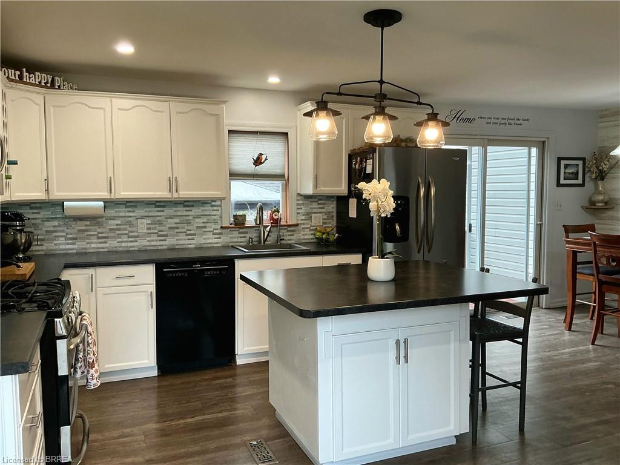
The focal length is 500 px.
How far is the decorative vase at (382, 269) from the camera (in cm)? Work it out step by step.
Opposite edges: (367, 269), (394, 269)
Physical size ≈ 15.7 cm
Size in pixels = 394 - 367 = 27 px
Distance from the camera = focal length × physical size / size in pixels = 500 × 15.7 / 27 = 290.7 cm
